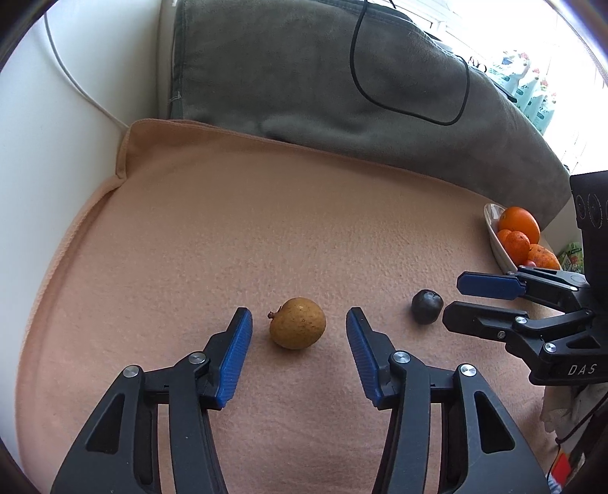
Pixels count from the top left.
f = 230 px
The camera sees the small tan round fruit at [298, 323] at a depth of 111 mm.
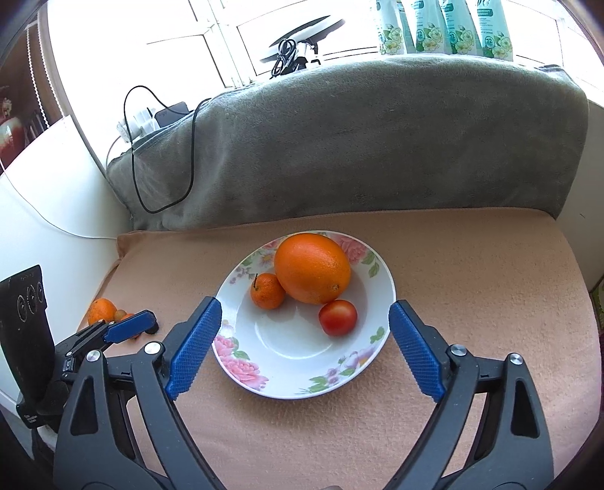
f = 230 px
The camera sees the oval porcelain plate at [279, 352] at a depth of 198 mm.
